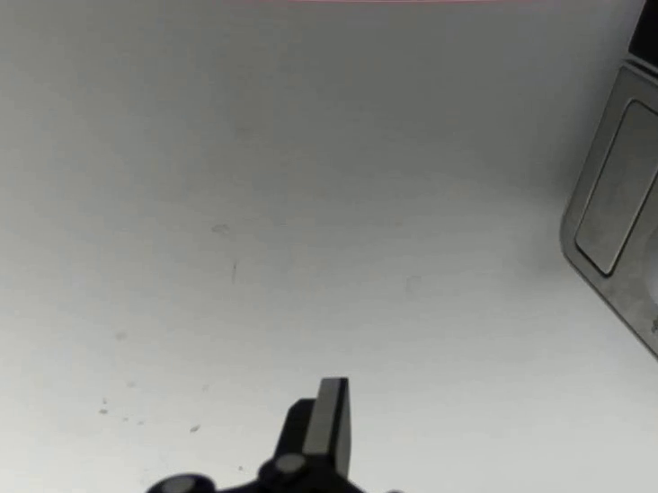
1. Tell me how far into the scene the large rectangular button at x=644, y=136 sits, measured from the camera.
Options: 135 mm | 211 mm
211 mm
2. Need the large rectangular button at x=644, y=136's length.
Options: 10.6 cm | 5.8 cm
5.8 cm
